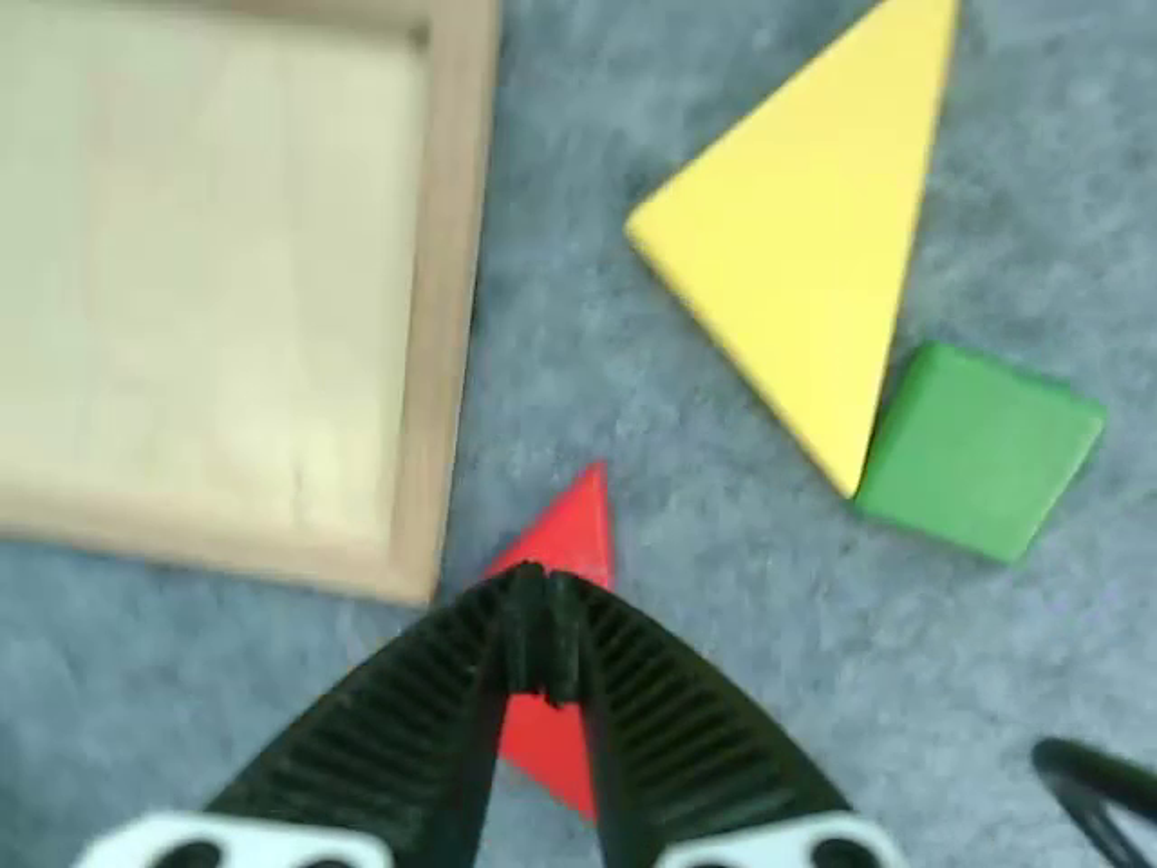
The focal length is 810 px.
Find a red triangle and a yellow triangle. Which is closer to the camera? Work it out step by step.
Red triangle: pixel (545, 742), depth ≈ 17.8 cm
Yellow triangle: pixel (781, 235), depth ≈ 14.1 cm
Depths: 14.1 < 17.8
Closer to the camera: yellow triangle
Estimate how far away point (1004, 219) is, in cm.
14.5
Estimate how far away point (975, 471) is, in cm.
15.1
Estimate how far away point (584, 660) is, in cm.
10.7
